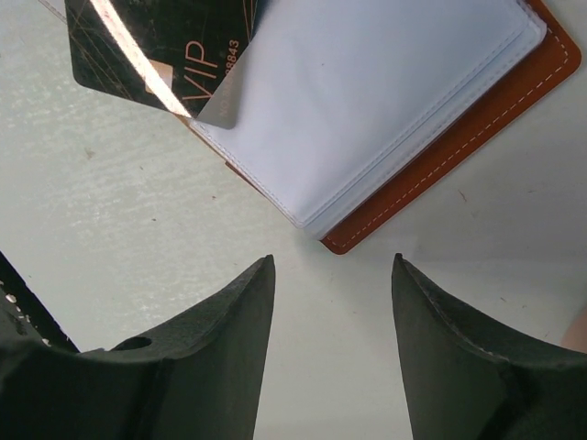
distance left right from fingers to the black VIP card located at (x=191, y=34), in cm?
4.2 cm to the left.
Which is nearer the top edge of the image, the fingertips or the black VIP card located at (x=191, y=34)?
The black VIP card located at (x=191, y=34).
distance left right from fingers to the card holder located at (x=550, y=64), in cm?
6.3 cm to the right.
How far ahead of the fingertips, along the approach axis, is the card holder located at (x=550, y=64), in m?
0.024 m.
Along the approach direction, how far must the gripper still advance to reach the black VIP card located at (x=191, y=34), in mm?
36 mm.
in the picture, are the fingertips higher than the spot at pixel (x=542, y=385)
Yes.
